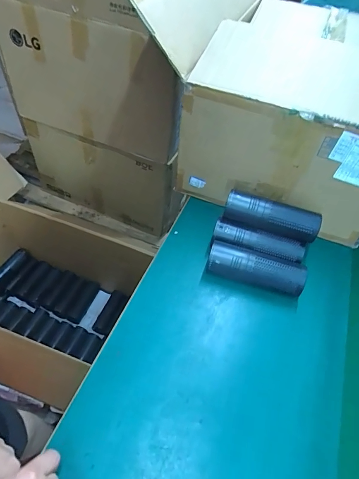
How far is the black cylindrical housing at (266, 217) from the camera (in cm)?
58.9
